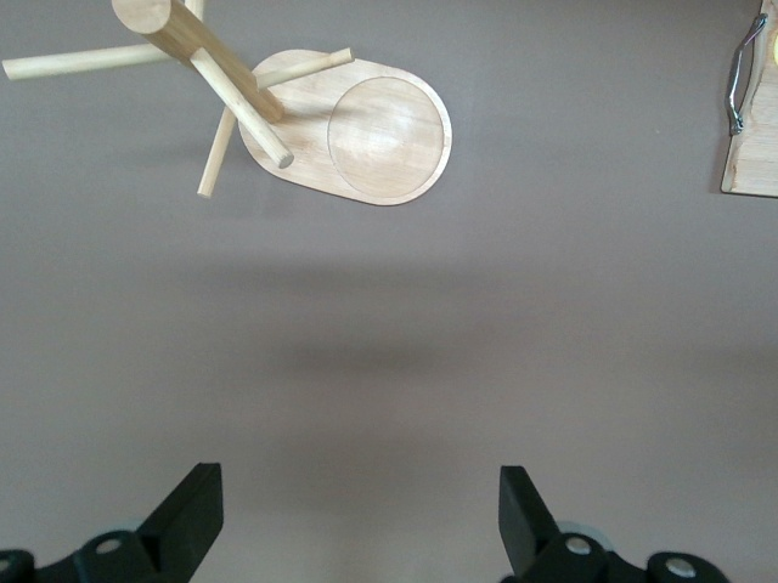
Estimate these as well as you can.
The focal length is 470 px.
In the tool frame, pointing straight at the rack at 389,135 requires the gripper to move up.
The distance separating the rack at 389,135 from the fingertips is 0.393 m.
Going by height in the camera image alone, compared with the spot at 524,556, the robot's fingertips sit higher.
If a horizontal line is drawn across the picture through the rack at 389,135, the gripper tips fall below it.
